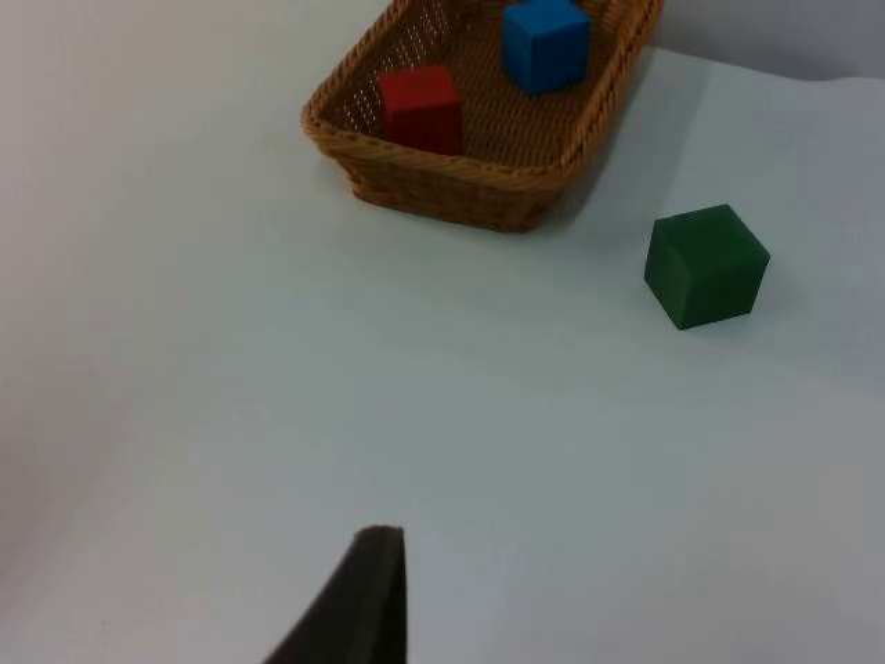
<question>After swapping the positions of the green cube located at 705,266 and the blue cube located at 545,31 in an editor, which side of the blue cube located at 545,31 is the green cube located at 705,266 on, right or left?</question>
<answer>left</answer>
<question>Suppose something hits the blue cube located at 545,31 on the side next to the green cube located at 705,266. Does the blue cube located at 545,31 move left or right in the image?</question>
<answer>left</answer>
